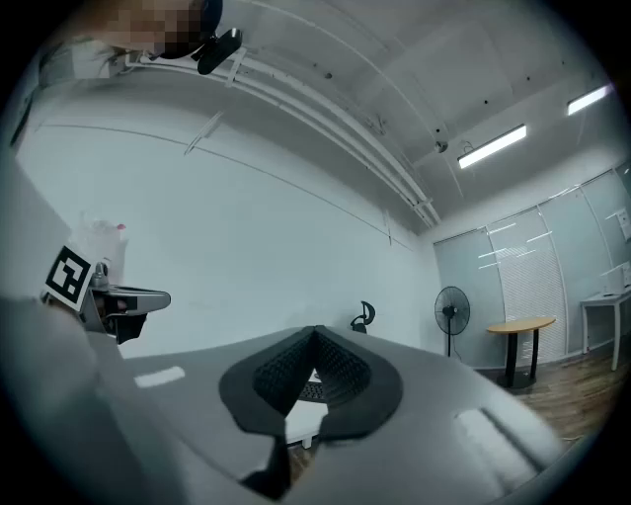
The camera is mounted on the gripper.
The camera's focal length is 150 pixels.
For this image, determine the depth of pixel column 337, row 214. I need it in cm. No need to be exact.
155 cm, roughly.
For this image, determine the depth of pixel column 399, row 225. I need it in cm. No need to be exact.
250 cm, roughly.
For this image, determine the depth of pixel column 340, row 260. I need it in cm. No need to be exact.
138 cm, roughly.
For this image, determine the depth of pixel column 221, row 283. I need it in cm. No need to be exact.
80 cm, roughly.
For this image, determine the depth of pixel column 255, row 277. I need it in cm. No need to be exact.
92 cm, roughly.
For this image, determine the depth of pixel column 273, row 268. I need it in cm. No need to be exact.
101 cm, roughly.
